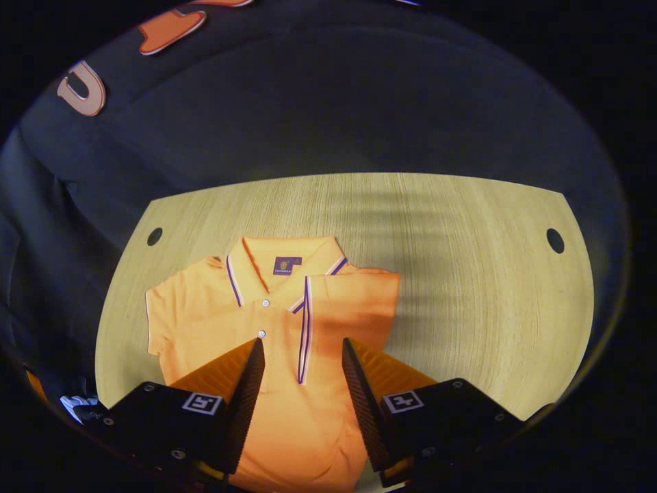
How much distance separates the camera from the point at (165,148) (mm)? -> 297 mm
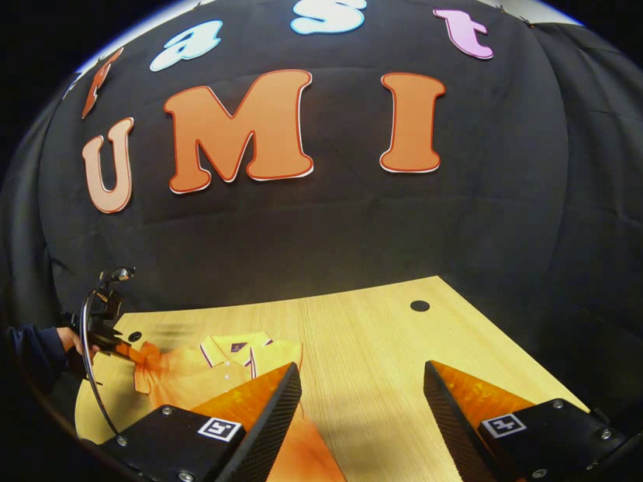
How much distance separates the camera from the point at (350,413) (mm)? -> 289 mm
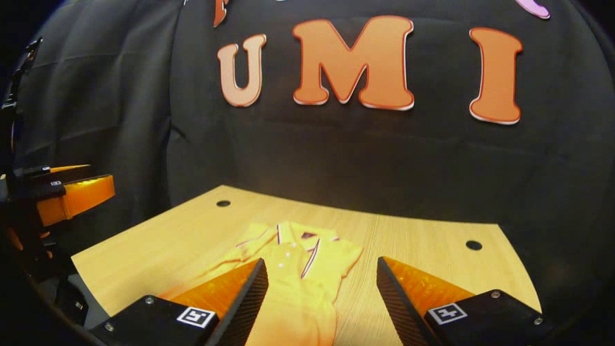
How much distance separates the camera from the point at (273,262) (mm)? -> 420 mm
